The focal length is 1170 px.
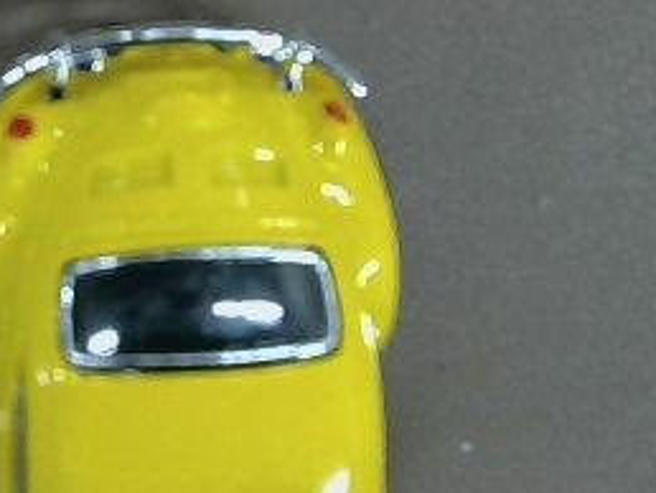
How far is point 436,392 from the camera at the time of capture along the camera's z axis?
0.161m

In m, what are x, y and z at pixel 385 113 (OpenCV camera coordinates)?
(0.007, -0.017, 0.147)

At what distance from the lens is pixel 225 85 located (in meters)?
0.122

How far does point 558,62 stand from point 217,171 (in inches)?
2.09

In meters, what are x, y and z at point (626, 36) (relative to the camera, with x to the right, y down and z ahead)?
(0.036, -0.026, 0.151)

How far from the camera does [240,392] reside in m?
0.116

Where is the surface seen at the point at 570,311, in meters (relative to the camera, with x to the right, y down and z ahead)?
(0.031, 0.008, 0.161)

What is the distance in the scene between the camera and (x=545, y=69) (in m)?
0.150

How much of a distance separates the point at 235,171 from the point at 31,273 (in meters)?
0.023

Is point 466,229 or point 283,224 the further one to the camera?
point 466,229

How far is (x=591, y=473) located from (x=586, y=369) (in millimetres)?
16

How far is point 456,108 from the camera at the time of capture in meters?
0.149

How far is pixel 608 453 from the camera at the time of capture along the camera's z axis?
0.556 ft

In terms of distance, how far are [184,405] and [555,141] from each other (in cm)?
6.4

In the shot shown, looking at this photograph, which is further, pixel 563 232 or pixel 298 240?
pixel 563 232

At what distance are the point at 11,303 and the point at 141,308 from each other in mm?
15

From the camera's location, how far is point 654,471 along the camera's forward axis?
172mm

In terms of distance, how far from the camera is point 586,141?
0.506 feet

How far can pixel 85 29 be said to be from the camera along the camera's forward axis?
0.442ft

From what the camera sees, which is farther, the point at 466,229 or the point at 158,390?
the point at 466,229

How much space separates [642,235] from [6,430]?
0.283 ft
